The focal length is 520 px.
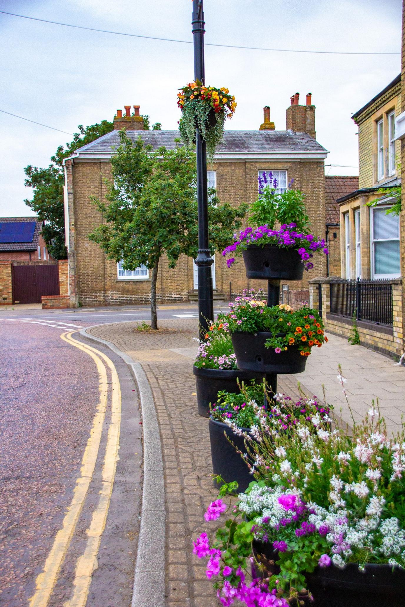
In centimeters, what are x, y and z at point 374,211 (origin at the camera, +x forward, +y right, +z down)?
(1745, 575, -309)

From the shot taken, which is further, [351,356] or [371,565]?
[351,356]

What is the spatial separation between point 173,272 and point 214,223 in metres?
13.7

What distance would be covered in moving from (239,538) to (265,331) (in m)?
1.83

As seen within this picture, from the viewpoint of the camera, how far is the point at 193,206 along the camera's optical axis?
13820 millimetres

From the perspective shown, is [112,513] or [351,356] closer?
[112,513]

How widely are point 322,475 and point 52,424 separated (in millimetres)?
4422

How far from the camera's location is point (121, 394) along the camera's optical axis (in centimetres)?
774

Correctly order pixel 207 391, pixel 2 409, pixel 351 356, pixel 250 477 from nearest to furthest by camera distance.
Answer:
pixel 250 477 → pixel 207 391 → pixel 2 409 → pixel 351 356

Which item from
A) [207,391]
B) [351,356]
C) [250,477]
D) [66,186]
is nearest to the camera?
[250,477]

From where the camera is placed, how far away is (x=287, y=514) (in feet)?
7.55

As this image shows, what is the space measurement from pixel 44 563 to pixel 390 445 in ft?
7.27

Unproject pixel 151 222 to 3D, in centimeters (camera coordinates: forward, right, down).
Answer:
(1405, -137, -219)

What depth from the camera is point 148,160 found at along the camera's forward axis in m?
15.3

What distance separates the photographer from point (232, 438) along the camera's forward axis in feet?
12.7

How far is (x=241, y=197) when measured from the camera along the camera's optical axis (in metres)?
28.4

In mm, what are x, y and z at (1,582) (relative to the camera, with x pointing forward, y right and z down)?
(3018, -1161, 1616)

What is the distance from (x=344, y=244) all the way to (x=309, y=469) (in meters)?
18.5

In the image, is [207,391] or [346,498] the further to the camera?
[207,391]

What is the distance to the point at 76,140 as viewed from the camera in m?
43.9

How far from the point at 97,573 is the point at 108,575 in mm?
72

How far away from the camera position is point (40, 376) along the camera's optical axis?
29.5 ft

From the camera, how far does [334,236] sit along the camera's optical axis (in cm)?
2925
